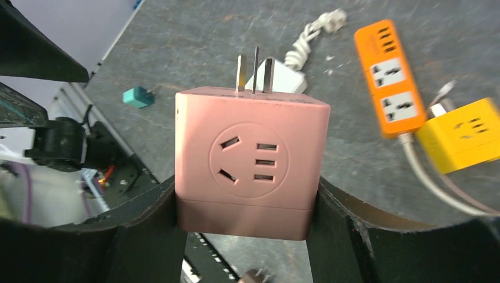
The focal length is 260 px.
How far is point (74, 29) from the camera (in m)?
0.637
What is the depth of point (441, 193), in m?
0.300
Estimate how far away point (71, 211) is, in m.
0.562
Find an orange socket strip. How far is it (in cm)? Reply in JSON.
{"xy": [396, 100], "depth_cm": 32.0}
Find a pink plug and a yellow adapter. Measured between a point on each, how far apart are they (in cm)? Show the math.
Pink plug: at (250, 137), depth ≈ 9.6 cm
Yellow adapter: at (459, 135), depth ≈ 26.0 cm
Difference in the image plane ≈ 21.6 cm
Depth difference = 26.0 - 9.6 = 16.4 cm
Distance = √(difference in the image plane² + depth difference²) = √(21.6² + 16.4²) = 27.1 cm
